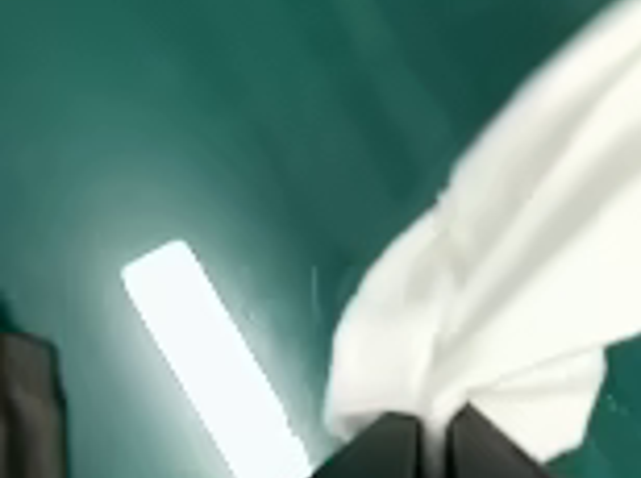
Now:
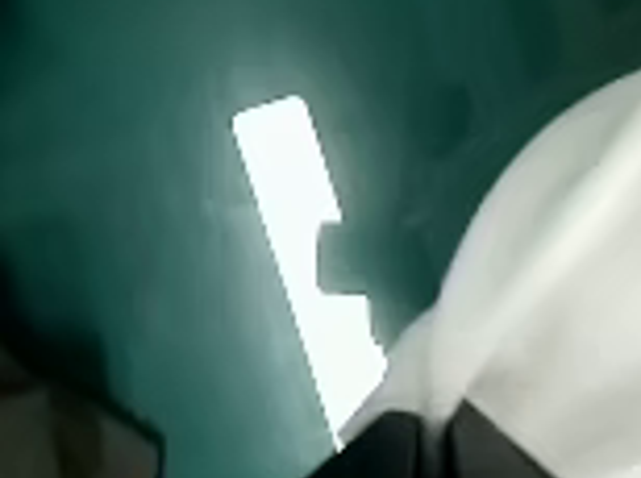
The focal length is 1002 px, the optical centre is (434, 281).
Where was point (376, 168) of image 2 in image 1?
[165, 131]
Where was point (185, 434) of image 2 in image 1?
[68, 347]
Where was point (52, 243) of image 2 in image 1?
out of view
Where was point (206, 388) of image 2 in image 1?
[76, 311]
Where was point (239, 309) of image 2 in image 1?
[90, 250]
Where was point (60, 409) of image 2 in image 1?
out of view
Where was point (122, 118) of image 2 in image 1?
out of view
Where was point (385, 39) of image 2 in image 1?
[153, 45]
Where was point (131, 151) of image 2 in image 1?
out of view
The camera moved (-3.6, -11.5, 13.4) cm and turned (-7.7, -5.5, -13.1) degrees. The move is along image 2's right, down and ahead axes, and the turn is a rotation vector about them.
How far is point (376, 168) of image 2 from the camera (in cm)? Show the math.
Match in image 1: (165, 131)
Lens distortion: small
Corrected for the turn = (165, 131) rotated by (7.7, 5.5, 13.1) degrees = (315, -53)
Shift in y = -53 - 168 = -221 px
Pixels from centre = -53 - 281 = -334 px
Depth = (focal length × move down - pixels from centre × move ahead) / shift = (1002 × (-11.5) - (-334) × 13.4) / (-221) = (-11523 - (-4475.6)) / (-221) = -7047.4 / (-221) = 31.9 cm
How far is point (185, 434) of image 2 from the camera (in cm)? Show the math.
Match in image 1: (68, 347)
Lens distortion: small
Corrected for the turn = (68, 347) rotated by (7.7, 5.5, 13.1) degrees = (181, 141)
Shift in y = 141 - 434 = -293 px
Pixels from centre = 141 - 281 = -140 px
Depth = (focal length × move down - pixels from centre × move ahead) / shift = (1002 × (-11.5) - (-140) × 13.4) / (-293) = (-11523 - (-1876)) / (-293) = -9647 / (-293) = 32.9 cm
